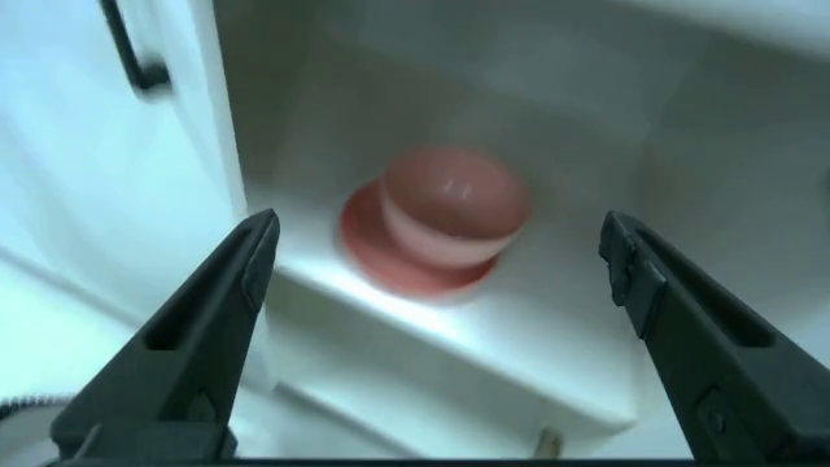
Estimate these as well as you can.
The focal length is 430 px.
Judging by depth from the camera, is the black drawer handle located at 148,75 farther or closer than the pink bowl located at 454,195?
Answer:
closer
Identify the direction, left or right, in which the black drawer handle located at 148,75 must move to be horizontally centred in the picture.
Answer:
right
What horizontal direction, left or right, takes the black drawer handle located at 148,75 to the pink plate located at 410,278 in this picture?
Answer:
right
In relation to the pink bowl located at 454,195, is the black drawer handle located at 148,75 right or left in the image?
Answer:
left
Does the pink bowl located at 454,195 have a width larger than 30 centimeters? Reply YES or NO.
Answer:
NO
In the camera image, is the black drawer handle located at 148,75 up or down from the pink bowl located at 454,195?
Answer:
up
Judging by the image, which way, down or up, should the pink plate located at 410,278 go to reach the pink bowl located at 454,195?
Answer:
up
